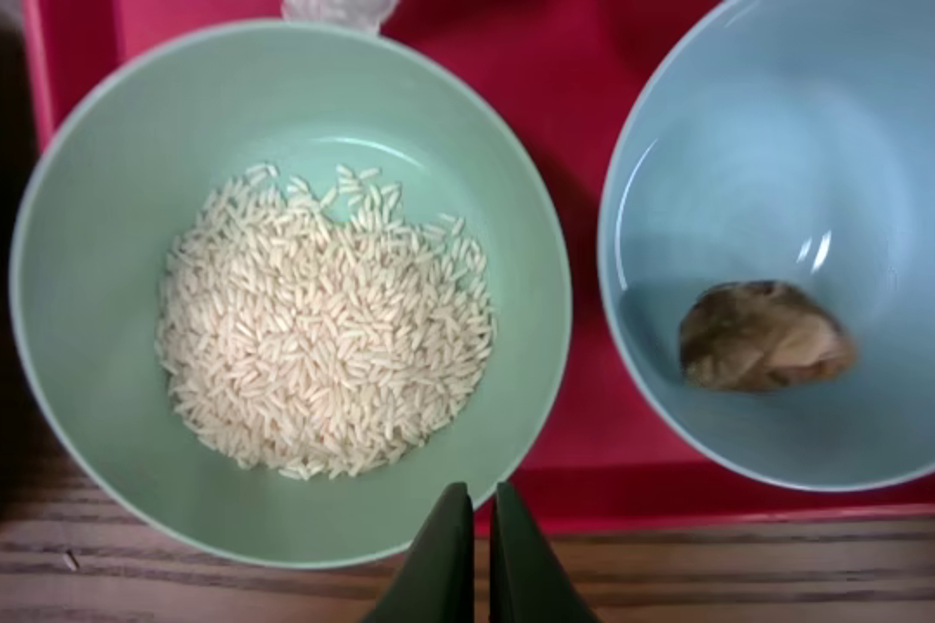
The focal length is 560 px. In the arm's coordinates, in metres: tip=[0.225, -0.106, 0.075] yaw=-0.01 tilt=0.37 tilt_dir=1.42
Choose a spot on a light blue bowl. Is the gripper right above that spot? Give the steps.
Light blue bowl: at (826, 165)
Where the gripper would land: (471, 419)
Error right in the image ≈ 0.105 m
Error up in the image ≈ 0.073 m
Image right, in the arm's axes = (cos(yaw), sin(yaw)) = (cos(-0.01), sin(-0.01)) = (1.000, -0.010)
Image up, in the arm's axes = (-sin(yaw), cos(yaw)) = (0.010, 1.000)
Move = error right · image right + error up · image up = 0.105 · (1.000, -0.010) + 0.073 · (0.010, 1.000) = (0.106, 0.072) m
Target = tip + move = (0.225, -0.106) + (0.106, 0.072) = (0.331, -0.034) m
Distance to move = √(0.106² + 0.072²) = 0.128 m
Lined up (within 0.02 m)? 0.128 ≥ 0.02, so no
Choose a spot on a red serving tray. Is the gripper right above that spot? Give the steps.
Red serving tray: at (558, 57)
Where the gripper would land: (471, 419)
Error right in the image ≈ 0.024 m
Error up in the image ≈ 0.101 m
Image right, in the arm's axes = (cos(yaw), sin(yaw)) = (cos(-0.01), sin(-0.01)) = (1.000, -0.010)
Image up, in the arm's axes = (-sin(yaw), cos(yaw)) = (0.010, 1.000)
Move = error right · image right + error up · image up = 0.024 · (1.000, -0.010) + 0.101 · (0.010, 1.000) = (0.025, 0.101) m
Target = tip + move = (0.225, -0.106) + (0.025, 0.101) = (0.250, -0.005) m
Distance to move = √(0.025² + 0.101²) = 0.104 m
Lined up (within 0.02 m)? 0.104 ≥ 0.02, so no
